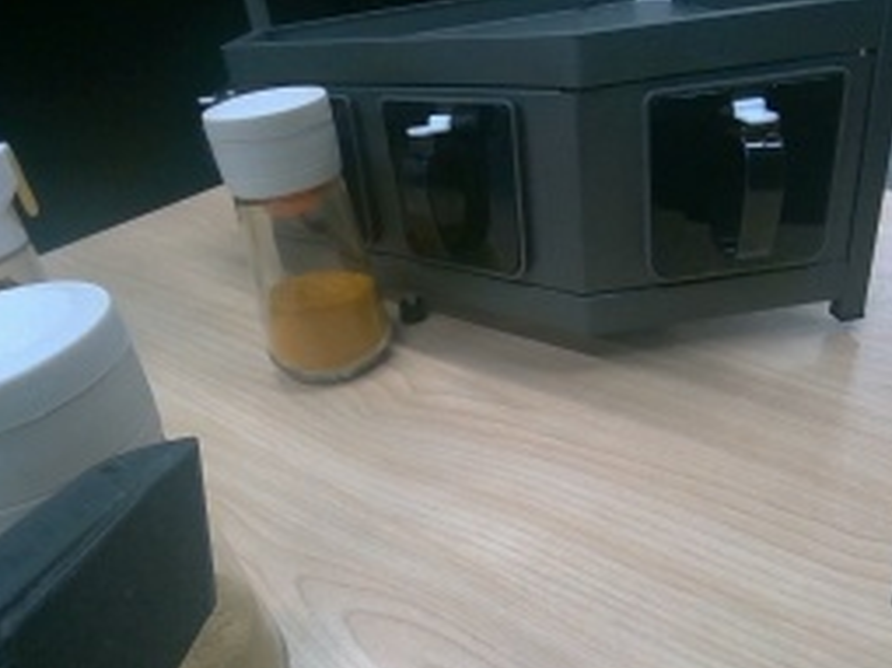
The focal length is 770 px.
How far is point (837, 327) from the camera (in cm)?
36.5
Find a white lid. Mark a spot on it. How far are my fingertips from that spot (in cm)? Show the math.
Where the fingertips would meet: at (544, 461), depth ≈ 11.2 cm
White lid: at (271, 131), depth ≈ 32.0 cm
Forward = object depth − fingertip depth = 32.0 − 11.2 = 20.8 cm
Right of the fingertips ≈ -9.9 cm
Down from the fingertips ≈ -12.7 cm
Straight-line distance = √(forward² + right² + down²) = √(20.8² + (-9.9)² + (-12.7)²) = 26.3 cm
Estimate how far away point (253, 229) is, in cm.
34.9
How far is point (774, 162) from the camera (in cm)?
29.4
